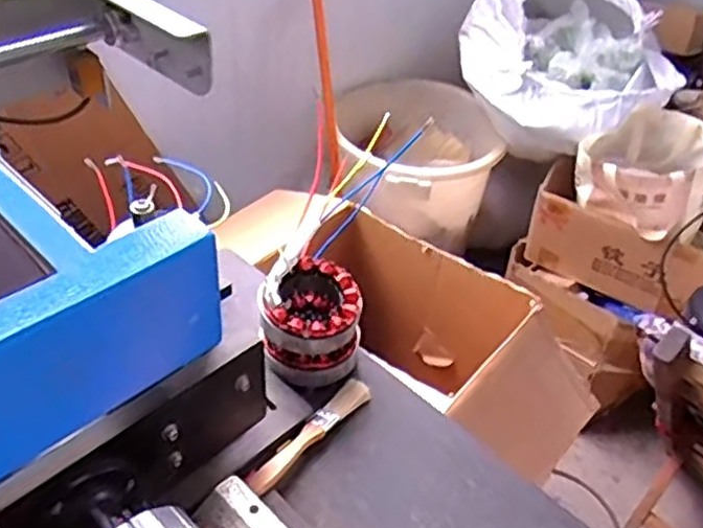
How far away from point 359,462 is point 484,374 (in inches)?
20.82

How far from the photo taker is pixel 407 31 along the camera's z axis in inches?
68.78

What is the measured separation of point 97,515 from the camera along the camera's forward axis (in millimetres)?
438

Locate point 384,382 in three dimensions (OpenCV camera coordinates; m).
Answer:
(0.030, 0.106, 0.642)

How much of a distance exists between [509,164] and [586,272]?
1.194 ft

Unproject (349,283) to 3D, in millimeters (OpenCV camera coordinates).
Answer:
(-1, 17, 631)

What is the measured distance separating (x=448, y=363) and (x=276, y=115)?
2.080ft

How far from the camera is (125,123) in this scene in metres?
1.324

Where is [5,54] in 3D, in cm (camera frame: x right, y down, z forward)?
(-24.2, -14.6, 49.6)

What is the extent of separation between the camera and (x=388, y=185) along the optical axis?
4.812ft

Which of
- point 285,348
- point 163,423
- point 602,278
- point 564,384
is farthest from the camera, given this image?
point 602,278

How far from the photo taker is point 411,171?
1433mm

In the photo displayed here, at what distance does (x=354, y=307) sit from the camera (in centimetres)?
60.7

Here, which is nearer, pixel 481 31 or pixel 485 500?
pixel 485 500

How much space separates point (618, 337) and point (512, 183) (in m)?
0.487

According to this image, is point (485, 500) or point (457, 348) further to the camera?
point (457, 348)

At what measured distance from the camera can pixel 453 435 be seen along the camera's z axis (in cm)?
60.1

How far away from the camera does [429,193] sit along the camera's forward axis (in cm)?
146.8

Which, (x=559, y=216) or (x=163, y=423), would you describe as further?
(x=559, y=216)

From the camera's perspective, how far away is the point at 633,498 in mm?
1419

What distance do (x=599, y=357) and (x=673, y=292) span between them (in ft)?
0.643

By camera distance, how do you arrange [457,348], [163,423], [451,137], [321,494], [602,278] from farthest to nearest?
1. [451,137]
2. [602,278]
3. [457,348]
4. [321,494]
5. [163,423]

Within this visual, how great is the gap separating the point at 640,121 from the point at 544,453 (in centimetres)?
67.8
